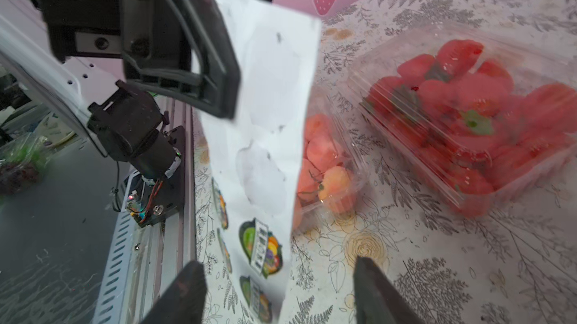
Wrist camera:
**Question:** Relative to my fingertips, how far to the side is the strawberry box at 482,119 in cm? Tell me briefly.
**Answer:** Around 18.2 cm right.

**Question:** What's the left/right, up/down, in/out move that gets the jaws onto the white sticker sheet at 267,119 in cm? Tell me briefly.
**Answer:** Looks like 0.3 cm left, 5.8 cm up and 0.2 cm back.

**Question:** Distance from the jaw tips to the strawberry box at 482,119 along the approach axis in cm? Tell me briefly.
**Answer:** About 15.8 cm.

